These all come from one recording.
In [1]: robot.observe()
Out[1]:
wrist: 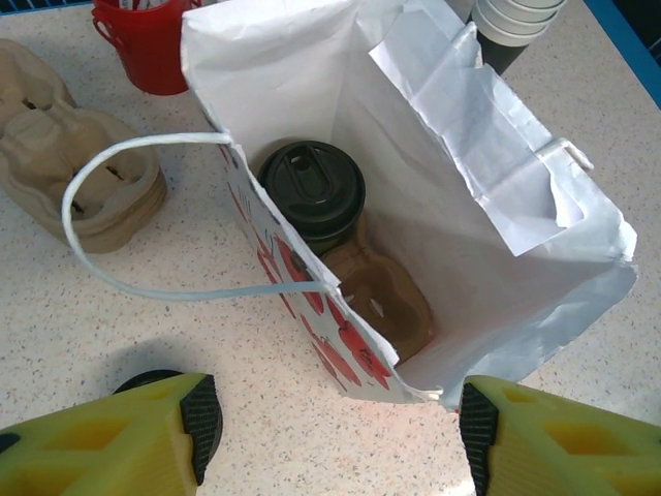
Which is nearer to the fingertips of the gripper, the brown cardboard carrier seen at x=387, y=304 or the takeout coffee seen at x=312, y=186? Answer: the takeout coffee
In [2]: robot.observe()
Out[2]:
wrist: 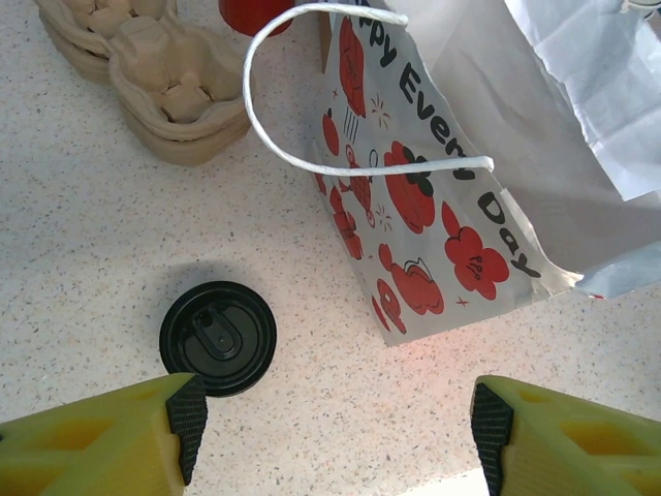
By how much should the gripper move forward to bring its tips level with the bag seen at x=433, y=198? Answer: 0.137 m
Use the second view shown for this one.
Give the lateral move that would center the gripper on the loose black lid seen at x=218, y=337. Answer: left: 0.097 m
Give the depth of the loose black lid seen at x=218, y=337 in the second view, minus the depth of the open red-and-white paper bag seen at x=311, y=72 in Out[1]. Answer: 0.052 m
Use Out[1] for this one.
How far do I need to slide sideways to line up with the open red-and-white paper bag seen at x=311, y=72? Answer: left: 0.019 m
